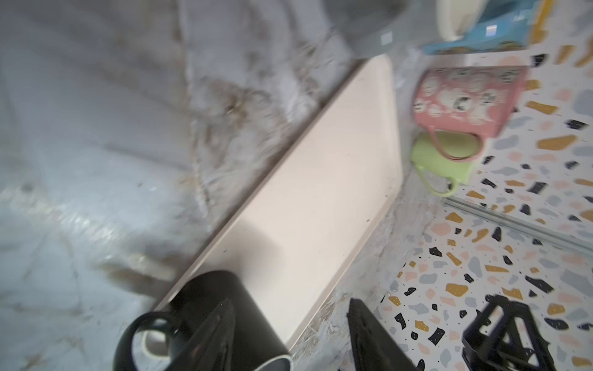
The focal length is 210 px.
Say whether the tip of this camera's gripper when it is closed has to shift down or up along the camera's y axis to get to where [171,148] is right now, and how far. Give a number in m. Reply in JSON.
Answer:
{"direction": "up", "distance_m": 0.082}

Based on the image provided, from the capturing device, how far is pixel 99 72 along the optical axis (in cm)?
11.4

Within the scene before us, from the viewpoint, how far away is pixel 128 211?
0.481ft

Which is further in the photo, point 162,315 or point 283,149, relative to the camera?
point 283,149

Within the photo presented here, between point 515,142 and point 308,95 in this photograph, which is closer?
point 308,95

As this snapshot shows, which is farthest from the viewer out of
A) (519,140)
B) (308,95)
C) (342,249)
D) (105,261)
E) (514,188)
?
(514,188)

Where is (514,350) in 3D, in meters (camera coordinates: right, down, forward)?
(0.283, 0.184, 0.263)

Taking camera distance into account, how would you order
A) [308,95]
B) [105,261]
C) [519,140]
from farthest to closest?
[519,140], [308,95], [105,261]

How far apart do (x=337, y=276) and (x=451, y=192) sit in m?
0.252

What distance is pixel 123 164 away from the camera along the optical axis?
0.136 metres

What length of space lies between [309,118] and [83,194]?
0.617ft

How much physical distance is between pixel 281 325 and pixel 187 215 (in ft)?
0.817

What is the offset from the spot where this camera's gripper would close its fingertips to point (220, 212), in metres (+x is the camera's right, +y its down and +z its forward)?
(-0.066, -0.036, 0.099)

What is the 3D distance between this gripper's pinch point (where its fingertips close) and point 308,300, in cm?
29.2

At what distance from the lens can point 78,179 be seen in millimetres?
125

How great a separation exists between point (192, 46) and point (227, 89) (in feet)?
0.104

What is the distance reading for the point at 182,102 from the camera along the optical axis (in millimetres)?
144

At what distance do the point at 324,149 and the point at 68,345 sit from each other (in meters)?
0.273

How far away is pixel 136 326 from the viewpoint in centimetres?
14.3

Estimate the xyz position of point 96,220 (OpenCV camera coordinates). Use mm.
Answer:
(-130, 16, 137)

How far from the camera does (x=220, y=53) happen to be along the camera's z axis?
0.484ft

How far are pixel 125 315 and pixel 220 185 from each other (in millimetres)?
126

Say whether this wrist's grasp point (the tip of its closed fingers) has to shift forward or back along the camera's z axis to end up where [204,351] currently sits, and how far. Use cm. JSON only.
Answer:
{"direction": "back", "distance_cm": 2.8}

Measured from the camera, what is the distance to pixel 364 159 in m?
0.317

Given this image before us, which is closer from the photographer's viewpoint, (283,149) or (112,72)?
(112,72)

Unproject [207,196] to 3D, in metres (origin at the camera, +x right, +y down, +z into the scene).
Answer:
(-0.074, 0.002, 0.180)

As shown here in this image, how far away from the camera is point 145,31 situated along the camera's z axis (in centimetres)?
12.0
